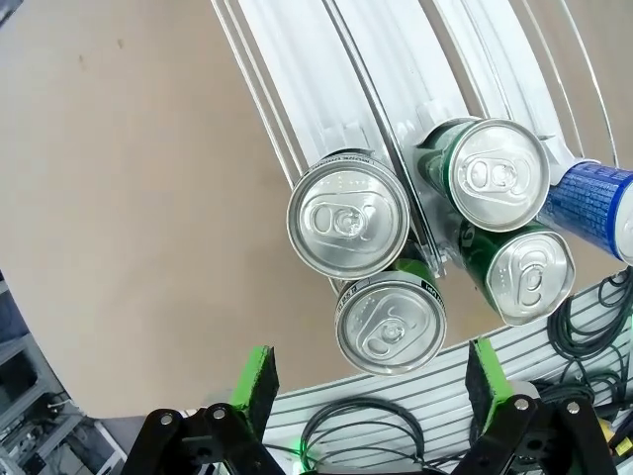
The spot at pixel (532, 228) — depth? ~15.0 cm
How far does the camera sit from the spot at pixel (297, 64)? ~26.7 cm
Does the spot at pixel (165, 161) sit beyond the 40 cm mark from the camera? No
